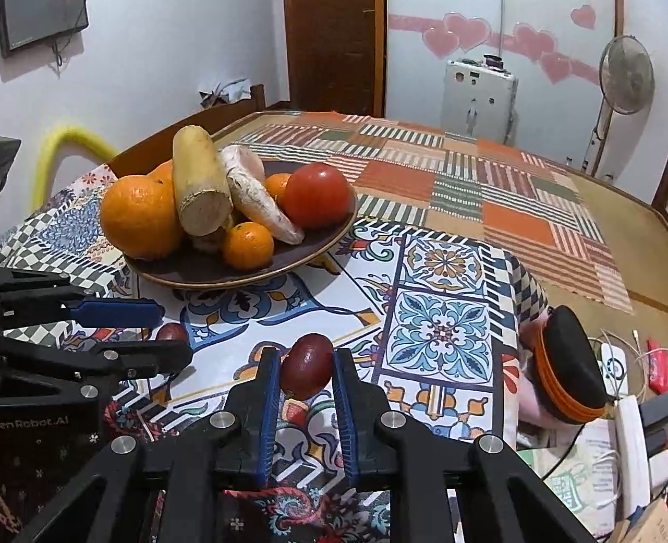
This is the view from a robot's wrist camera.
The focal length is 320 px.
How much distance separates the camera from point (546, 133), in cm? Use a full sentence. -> Point (546, 133) has a depth from the camera of 155.7cm.
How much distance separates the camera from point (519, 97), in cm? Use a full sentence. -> Point (519, 97) has a depth from the camera of 150.5cm.
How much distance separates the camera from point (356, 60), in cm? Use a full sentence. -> Point (356, 60) has a depth from the camera of 219.6cm.
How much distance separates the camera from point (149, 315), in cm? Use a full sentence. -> Point (149, 315) has a depth from the camera of 17.1cm.
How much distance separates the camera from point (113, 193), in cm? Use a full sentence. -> Point (113, 193) has a depth from the camera of 17.2cm.
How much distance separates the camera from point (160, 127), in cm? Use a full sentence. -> Point (160, 127) has a depth from the camera of 145.5cm.
